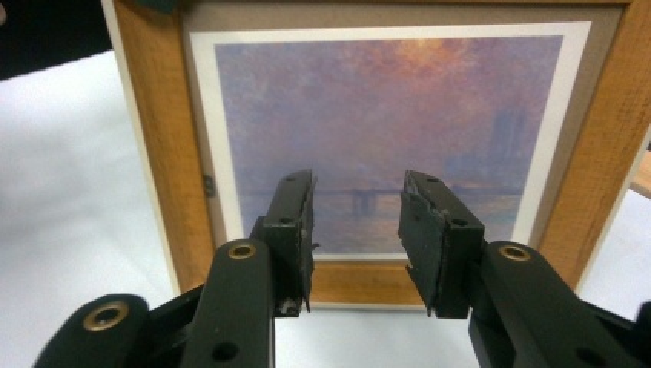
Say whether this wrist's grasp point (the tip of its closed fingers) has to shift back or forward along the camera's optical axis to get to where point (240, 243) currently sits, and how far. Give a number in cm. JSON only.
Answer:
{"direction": "back", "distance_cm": 3.7}

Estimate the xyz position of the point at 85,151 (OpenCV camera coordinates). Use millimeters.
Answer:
(-228, -31, 315)

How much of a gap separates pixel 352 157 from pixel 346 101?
29 millimetres

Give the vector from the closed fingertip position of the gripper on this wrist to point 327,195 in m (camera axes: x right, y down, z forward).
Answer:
(-0.007, 0.000, 0.070)

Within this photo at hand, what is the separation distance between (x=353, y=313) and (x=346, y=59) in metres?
0.15

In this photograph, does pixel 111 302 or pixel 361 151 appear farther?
pixel 361 151

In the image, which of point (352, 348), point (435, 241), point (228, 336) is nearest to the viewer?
point (228, 336)

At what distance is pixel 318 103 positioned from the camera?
0.531 feet

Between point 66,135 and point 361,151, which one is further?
point 66,135

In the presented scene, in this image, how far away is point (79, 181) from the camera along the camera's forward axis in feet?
0.95

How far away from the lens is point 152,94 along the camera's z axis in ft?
0.51

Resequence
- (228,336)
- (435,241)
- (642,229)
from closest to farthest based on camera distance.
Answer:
(228,336) < (435,241) < (642,229)

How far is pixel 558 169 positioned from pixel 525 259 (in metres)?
0.14

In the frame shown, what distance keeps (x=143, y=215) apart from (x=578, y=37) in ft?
0.98

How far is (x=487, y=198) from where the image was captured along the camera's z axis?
17.8 centimetres

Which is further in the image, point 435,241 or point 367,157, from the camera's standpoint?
point 367,157

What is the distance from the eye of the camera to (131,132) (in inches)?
13.07

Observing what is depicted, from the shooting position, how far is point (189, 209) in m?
0.18

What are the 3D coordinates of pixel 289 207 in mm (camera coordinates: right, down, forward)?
(-9, 6, 85)

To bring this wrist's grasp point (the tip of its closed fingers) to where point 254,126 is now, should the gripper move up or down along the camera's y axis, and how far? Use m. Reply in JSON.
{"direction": "up", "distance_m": 0.035}

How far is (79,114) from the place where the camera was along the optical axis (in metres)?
0.35

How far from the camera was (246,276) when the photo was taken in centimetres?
6.4

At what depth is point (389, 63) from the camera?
15.3 centimetres

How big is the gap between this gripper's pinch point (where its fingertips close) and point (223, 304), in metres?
0.06

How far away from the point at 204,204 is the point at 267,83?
7.5 centimetres

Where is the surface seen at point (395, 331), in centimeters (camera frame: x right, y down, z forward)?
(4.4, 9.3, 20.8)

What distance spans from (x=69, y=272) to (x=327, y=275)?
0.604 ft
